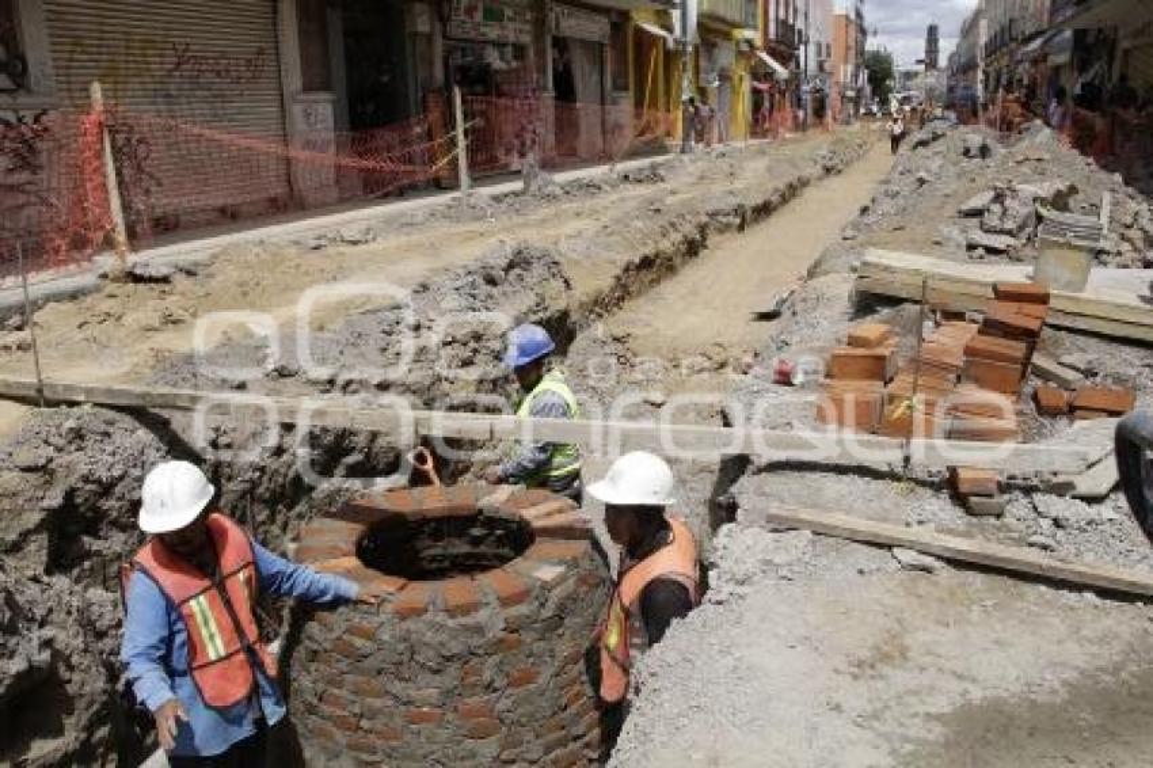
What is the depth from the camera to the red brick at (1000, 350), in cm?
579.3
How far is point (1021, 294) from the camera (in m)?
6.281
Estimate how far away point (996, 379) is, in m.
5.781
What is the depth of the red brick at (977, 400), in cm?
546.9
